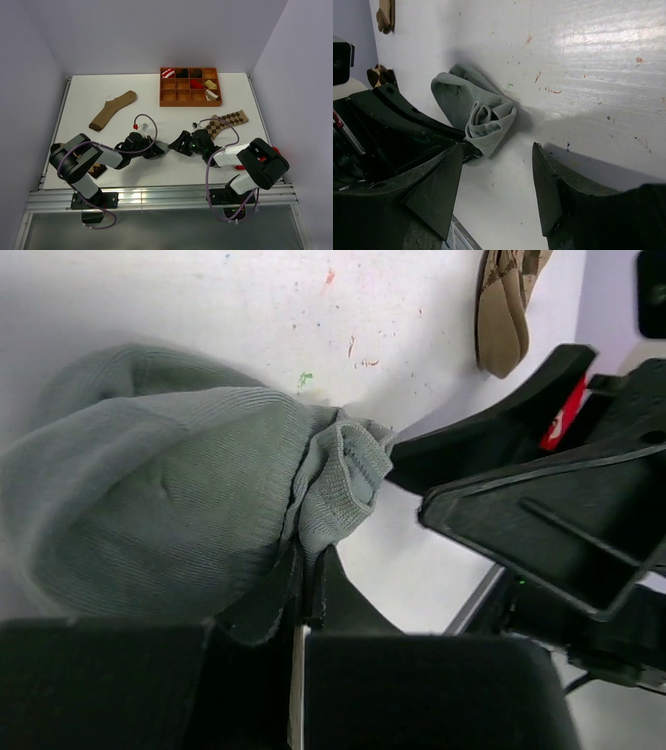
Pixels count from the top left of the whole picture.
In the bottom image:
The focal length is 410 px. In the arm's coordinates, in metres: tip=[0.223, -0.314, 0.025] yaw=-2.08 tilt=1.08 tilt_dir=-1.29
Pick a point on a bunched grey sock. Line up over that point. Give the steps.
Bunched grey sock: at (156, 500)
Where the gripper would land: (284, 543)
Error right in the image ≈ -0.055 m
Error up in the image ≈ 0.027 m
Image right, in the arm's axes = (cos(yaw), sin(yaw)) = (cos(-2.08), sin(-2.08)) = (-0.487, -0.873)
Image up, in the arm's axes = (-sin(yaw), cos(yaw)) = (0.873, -0.487)
Move = error right × image right + error up × image up = -0.055 × (-0.487, -0.873) + 0.027 × (0.873, -0.487) = (0.050, 0.035) m
Goal = tip + move = (0.223, -0.314) + (0.050, 0.035) = (0.273, -0.279) m
Distance to move = √(0.050² + 0.035²) = 0.061 m
Lined up to begin with (within 0.02 m)? 0.061 ≥ 0.02, so no
